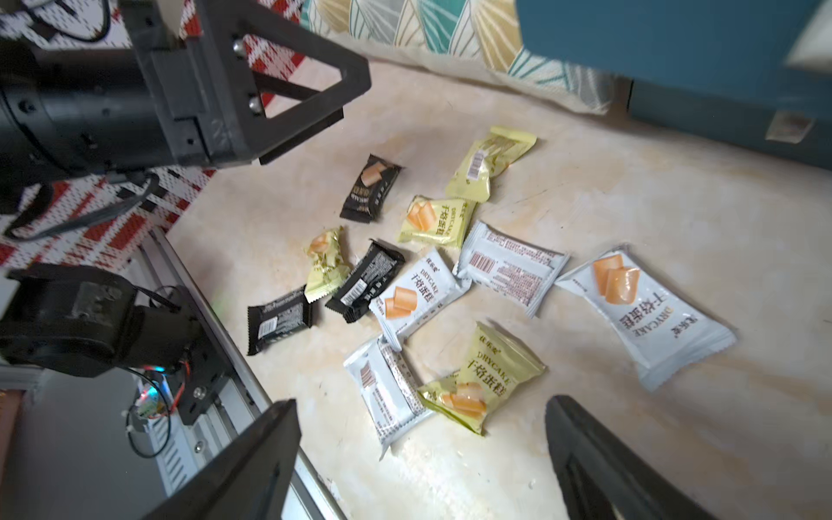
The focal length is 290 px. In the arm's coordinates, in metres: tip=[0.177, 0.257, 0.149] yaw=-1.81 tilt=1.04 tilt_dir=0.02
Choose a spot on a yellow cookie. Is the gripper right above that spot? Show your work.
Yellow cookie: pixel (490, 374)
Going straight down, the gripper lands at: (496, 430)
Offset right in the image ≈ 0.005 m, ignoring height (the point only appears left of the landing spot because of the viewpoint)
Offset up in the image ≈ 0.031 m
Image right, in the arm's axes = (cos(yaw), sin(yaw)) = (cos(-1.81), sin(-1.81)) = (-0.237, -0.972)
Image up, in the arm's axes = (-sin(yaw), cos(yaw)) = (0.972, -0.237)
Move = offset right × image right + offset up × image up = 0.005 × (-0.237, -0.972) + 0.031 × (0.972, -0.237) = (0.029, -0.012) m
Goal = tip + move = (0.177, 0.257) + (0.029, -0.012) = (0.206, 0.245) m
Length of the move = √(0.029² + (-0.012)²) = 0.031 m
Lined up (within 0.02 m)? 0.031 ≥ 0.02, so no
